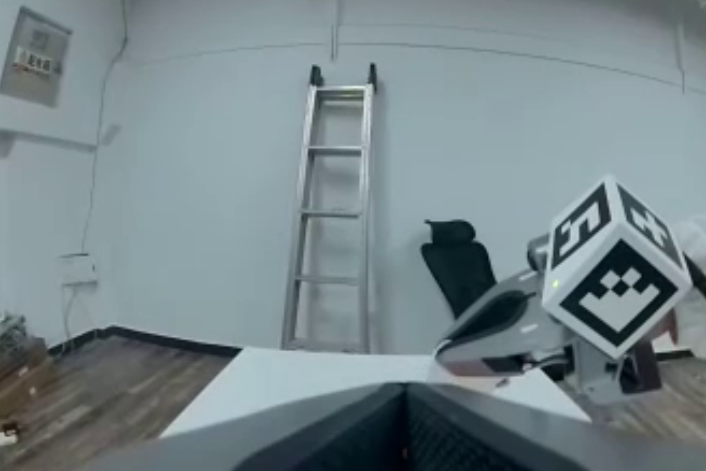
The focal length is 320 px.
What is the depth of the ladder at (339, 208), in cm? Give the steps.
True size ≈ 38.6 cm
Edges: (297, 208), (372, 208)
Size in pixels = 372 - 297 = 75 px
Distance = focal length · true size / size in pixels = 320 · 38.6 / 75 = 164.7 cm
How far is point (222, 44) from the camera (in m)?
1.711
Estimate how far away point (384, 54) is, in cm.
174.4
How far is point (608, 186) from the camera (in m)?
0.185
